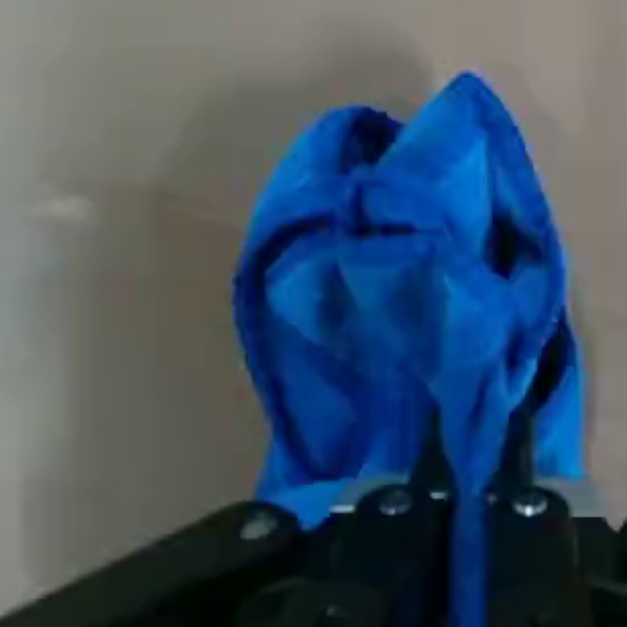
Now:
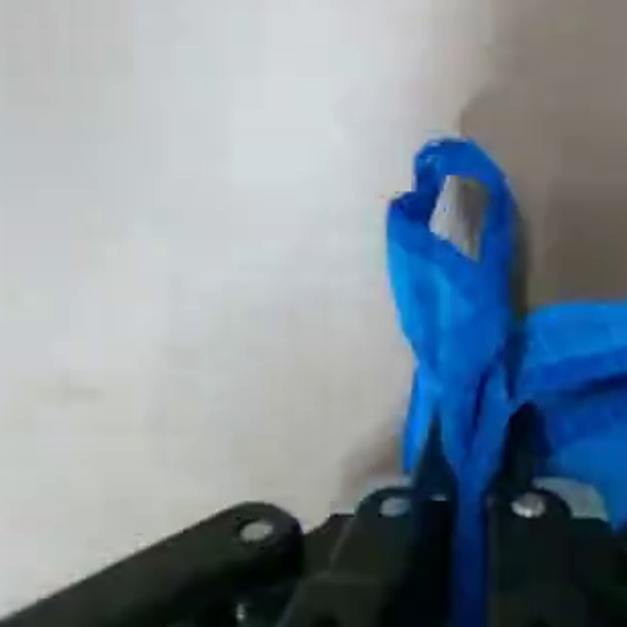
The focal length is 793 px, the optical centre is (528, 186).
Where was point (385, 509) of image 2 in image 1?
on the gripper
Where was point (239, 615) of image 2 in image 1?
on the gripper
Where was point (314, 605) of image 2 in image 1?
on the gripper
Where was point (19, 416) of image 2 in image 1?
out of view
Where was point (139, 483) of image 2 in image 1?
out of view
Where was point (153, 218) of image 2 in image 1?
out of view
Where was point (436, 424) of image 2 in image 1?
on the gripper
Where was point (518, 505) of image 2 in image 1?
on the gripper
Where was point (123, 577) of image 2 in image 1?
on the gripper
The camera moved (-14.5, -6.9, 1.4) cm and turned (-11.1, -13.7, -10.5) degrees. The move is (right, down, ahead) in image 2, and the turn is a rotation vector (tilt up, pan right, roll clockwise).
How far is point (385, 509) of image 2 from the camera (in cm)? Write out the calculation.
In image 1: it moves with the camera, so can't triangulate
Estimated depth ≈ 10.8 cm
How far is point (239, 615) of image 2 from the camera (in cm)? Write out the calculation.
In image 1: it moves with the camera, so can't triangulate
Estimated depth ≈ 10.0 cm
